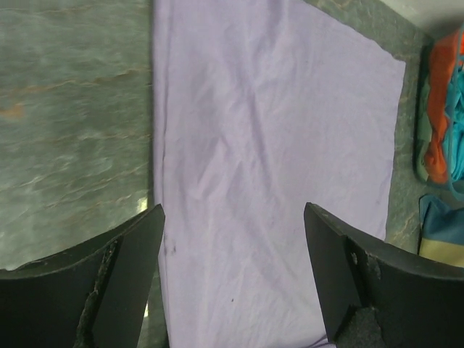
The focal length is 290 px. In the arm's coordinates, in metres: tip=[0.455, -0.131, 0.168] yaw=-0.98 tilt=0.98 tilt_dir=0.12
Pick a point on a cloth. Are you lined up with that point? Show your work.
Cloth: pixel (276, 99)
Where the gripper would land if lowered straight down: (144, 188)
Gap right in the picture ≈ 0.169 m
Gap up in the picture ≈ 0.106 m
Picture right, in the arm's axes = (cos(yaw), sin(yaw)) = (cos(-0.98), sin(-0.98)) = (0.557, -0.830)
Picture up, in the arm's axes = (-sin(yaw), cos(yaw)) = (0.830, 0.557)
Move = gap right × picture right + gap up × picture up = 0.169 × (0.557, -0.830) + 0.106 × (0.830, 0.557) = (0.182, -0.081) m
New position = tip + move = (0.455, -0.131) + (0.182, -0.081) = (0.637, -0.212) m
Length of the move = √(0.182² + (-0.081)²) = 0.199 m
Lined up (within 0.02 m)? 0.199 ≥ 0.02, so no
